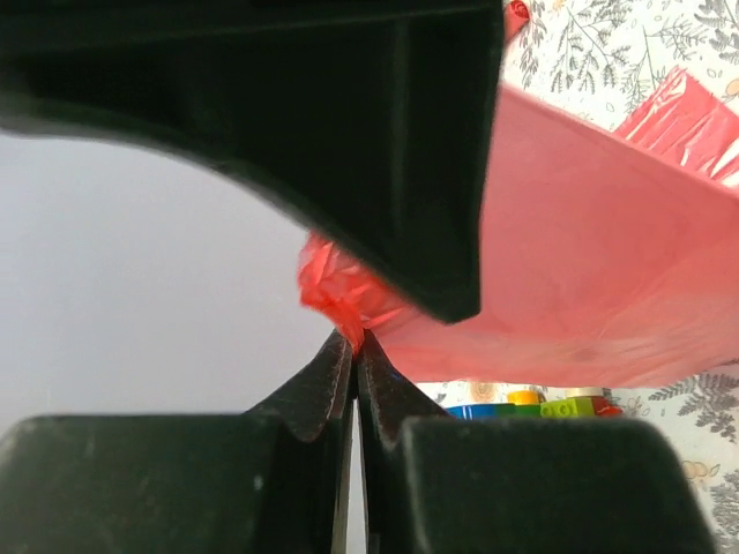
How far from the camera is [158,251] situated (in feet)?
1.794

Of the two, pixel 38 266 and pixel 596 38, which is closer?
pixel 596 38

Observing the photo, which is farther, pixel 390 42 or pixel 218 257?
pixel 218 257

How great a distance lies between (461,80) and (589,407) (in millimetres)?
301

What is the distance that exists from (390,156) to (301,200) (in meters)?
0.023

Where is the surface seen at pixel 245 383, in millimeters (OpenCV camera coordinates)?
(-144, 128, 565)

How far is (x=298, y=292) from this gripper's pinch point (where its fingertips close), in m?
0.473

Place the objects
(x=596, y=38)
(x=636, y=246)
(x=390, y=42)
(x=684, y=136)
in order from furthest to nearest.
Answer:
(x=596, y=38) → (x=684, y=136) → (x=636, y=246) → (x=390, y=42)

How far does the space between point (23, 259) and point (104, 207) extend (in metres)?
0.100

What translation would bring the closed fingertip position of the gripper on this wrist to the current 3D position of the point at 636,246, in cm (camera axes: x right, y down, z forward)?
(10.1, -3.1, 1.3)

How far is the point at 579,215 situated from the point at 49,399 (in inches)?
21.17

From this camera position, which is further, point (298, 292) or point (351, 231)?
point (298, 292)

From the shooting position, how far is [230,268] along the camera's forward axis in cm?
58.1

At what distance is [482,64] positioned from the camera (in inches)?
3.79

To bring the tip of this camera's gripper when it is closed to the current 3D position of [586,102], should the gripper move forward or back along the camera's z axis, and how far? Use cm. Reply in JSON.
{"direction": "forward", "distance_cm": 25.6}

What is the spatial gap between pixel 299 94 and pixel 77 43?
38mm

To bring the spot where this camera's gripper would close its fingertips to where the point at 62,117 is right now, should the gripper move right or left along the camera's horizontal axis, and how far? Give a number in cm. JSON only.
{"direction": "left", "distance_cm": 4.4}

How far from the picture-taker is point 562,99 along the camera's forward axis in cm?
42.9

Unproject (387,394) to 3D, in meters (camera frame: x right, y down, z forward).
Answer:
(0.005, 0.022, 0.088)

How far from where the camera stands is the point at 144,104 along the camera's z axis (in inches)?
2.93

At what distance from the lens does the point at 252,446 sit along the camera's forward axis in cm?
3.2

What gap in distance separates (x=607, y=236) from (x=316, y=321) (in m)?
0.490

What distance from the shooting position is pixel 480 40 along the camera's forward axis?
94 millimetres

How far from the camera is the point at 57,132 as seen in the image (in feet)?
0.253

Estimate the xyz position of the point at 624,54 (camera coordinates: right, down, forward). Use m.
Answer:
(0.222, -0.191, 0.377)

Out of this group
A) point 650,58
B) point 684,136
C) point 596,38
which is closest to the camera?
point 684,136

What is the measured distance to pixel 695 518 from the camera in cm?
3.0
